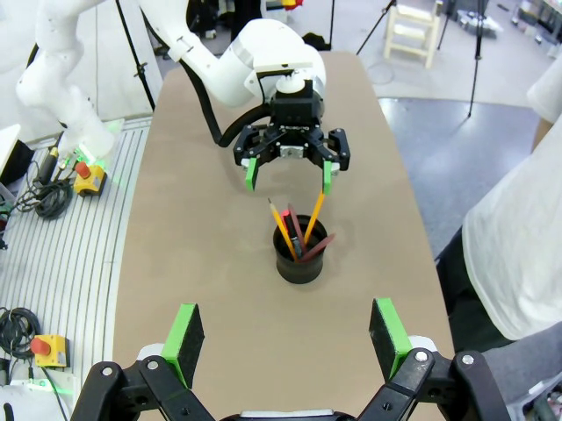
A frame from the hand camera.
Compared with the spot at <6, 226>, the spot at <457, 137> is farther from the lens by 117.4 centimeters.
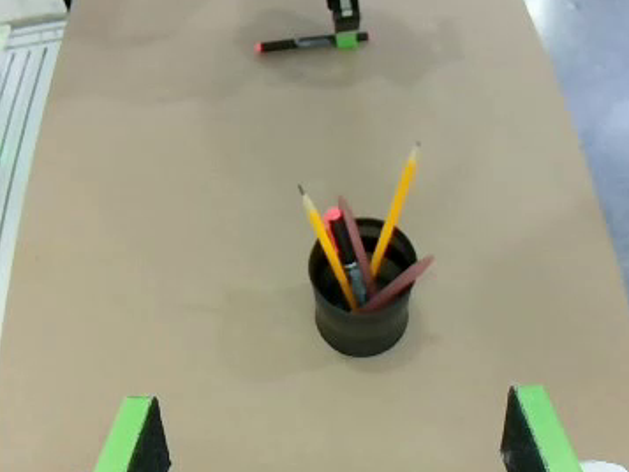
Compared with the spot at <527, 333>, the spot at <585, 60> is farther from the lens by 139.7 centimeters.
